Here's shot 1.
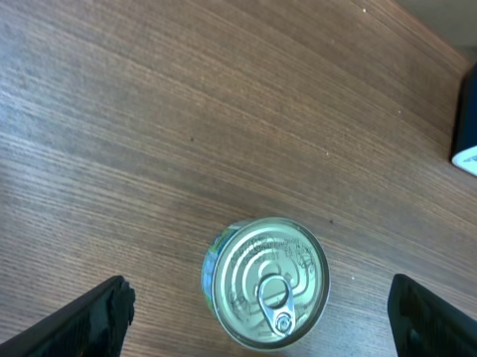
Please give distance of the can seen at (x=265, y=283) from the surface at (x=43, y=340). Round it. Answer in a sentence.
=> I get 14 cm.
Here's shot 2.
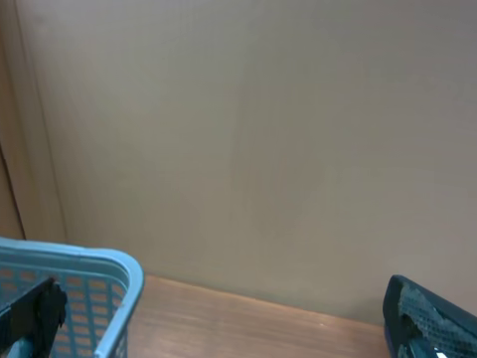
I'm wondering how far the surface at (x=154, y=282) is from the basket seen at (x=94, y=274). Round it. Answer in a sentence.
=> They're about 36 cm apart.
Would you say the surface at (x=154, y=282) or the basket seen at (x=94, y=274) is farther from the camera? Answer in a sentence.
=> That's the surface at (x=154, y=282).
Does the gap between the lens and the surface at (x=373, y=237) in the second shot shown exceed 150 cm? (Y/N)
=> N
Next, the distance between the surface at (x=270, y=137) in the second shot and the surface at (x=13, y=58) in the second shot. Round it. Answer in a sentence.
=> It's about 55 cm.
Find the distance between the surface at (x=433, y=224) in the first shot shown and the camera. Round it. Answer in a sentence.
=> The depth is 28 cm.
